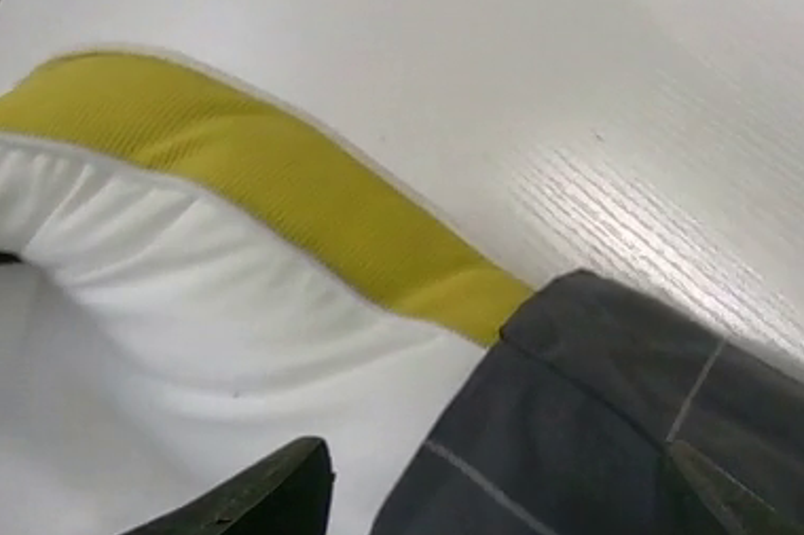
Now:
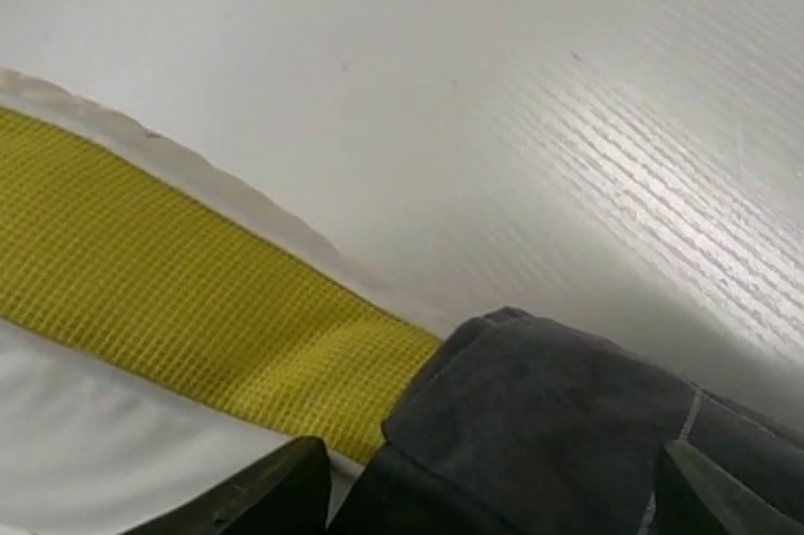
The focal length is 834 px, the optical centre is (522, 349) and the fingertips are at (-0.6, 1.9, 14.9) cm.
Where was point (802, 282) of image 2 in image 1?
[799, 340]
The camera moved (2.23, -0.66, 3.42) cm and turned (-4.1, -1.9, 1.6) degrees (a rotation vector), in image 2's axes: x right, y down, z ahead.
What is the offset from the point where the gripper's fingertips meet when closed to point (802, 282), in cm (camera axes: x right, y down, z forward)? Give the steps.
In image 1: (799, 340)
Lens distortion: small
Without the rotation = (799, 340) rotated by (4.1, 1.9, -1.6) degrees = (830, 271)
Parallax in x = 830 - 802 = 28 px
Pixels from centre = 830 - 522 = 308 px
Depth = (focal length * move right - pixels from centre * move ahead) / parallax = (834 * 2.23 - 308 * 3.42) / 28 = (1859.82 - 1053.36) / 28 = 806.46 / 28 = 28.8 cm
Right of the camera = (x - centre x) * depth / focal length = (802 - 522) * 28.8 / 834 = 9.7 cm
Down from the camera = (y - centre y) * depth / focal length = (282 - 349) * 28.8 / 834 = -2.3 cm
From the fingertips = (right, down, depth) - fingertips = (9.7, -2.3, 28.8) - (-0.6, 1.9, 14.9) = (10.3, -4.2, 13.9) cm
Between the fingers? no
